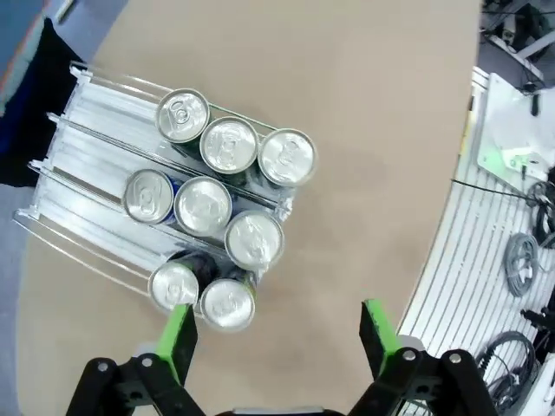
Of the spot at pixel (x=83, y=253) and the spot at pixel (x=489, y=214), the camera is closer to the spot at pixel (x=83, y=253).
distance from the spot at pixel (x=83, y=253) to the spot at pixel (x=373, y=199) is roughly 0.427 metres
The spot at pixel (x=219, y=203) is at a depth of 0.267 metres.
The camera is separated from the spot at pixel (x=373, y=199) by 0.421 metres.
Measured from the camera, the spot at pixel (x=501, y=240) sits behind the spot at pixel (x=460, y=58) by 0.146 metres.
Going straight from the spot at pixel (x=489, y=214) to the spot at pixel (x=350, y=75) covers 0.438 metres.
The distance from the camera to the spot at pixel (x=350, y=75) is 0.417 metres.
